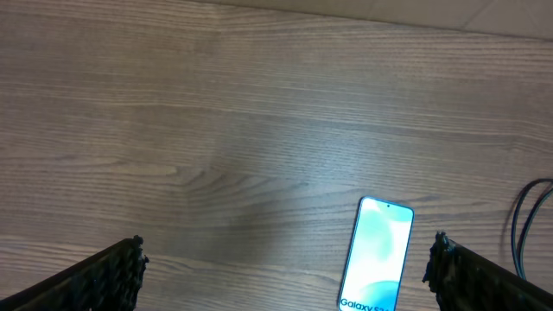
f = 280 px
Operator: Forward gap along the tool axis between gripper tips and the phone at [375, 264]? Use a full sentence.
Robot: Looking down the gripper's axis, the fingertips are behind the phone at [375, 264] by 20.4 cm.
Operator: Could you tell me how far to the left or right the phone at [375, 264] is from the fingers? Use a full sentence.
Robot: The TCP must translate sideways to align with the phone at [375, 264], by 13.3 cm to the right.
